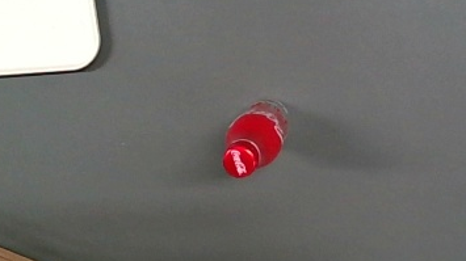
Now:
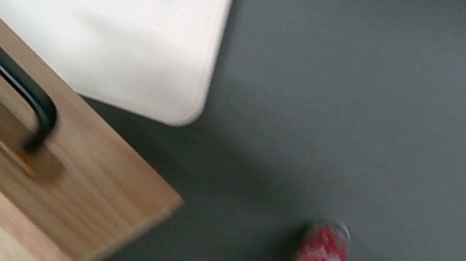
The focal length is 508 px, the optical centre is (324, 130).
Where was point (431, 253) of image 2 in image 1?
[365, 93]
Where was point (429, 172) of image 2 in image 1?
[332, 16]
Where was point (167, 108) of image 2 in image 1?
[70, 57]
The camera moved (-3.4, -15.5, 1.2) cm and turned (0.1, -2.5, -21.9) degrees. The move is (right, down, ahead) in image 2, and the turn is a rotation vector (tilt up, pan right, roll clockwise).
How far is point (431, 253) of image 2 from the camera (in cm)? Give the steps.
Match in image 1: (365, 93)
Lens distortion: small
Without the rotation = (365, 93) rotated by (-0.1, 2.5, 21.9) degrees = (398, 116)
Parallax in y = 116 - 253 = -137 px
Pixels from centre = 116 - 130 = -14 px
Depth = (focal length * move down - pixels from centre * move ahead) / parallax = (508 * (-15.5) - (-14) * 1.2) / (-137) = (-7874 - (-16.8)) / (-137) = -7857.2 / (-137) = 57.4 cm
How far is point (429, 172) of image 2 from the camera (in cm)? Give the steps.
Match in image 1: (332, 16)
Lens distortion: small
Without the rotation = (332, 16) rotated by (-0.1, 2.5, 21.9) degrees = (396, 32)
Parallax in y = 32 - 172 = -140 px
Pixels from centre = 32 - 130 = -98 px
Depth = (focal length * move down - pixels from centre * move ahead) / parallax = (508 * (-15.5) - (-98) * 1.2) / (-140) = (-7874 - (-117.6)) / (-140) = -7756.4 / (-140) = 55.4 cm
